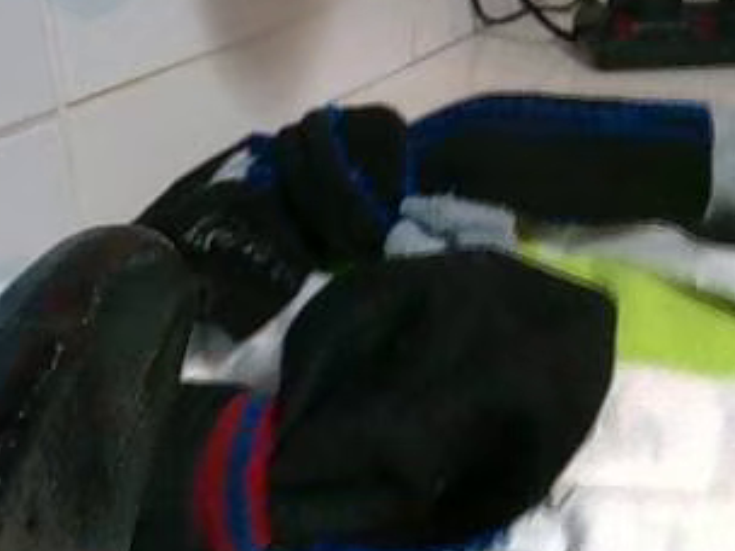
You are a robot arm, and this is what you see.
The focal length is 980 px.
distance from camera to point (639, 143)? It's 10.7 in away.
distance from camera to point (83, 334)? It's 3.1 in away.
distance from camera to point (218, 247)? It's 10.8 in away.
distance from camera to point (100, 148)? It's 16.3 in away.
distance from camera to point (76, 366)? It's 3.0 in away.
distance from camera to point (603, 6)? It's 26.5 in away.
